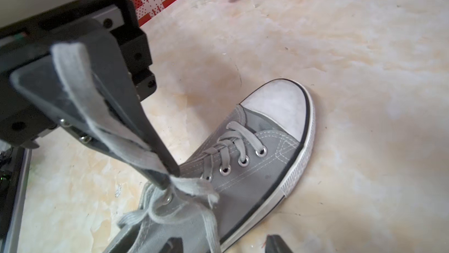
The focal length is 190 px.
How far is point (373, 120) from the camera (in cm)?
17.5
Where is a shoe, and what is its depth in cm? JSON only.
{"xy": [251, 157], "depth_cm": 15.1}
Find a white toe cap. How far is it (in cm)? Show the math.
Position in the image: (279, 100)
Edges: (258, 88), (306, 118)
Apparent size = sqrt((306 - 258)**2 + (118 - 88)**2) = 57 px
True size ~ 5.6 cm
Depth = focal length * true size / apparent size = 190 * 5.6 / 57 = 18.7 cm
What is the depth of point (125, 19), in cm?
12.2
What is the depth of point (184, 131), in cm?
25.1
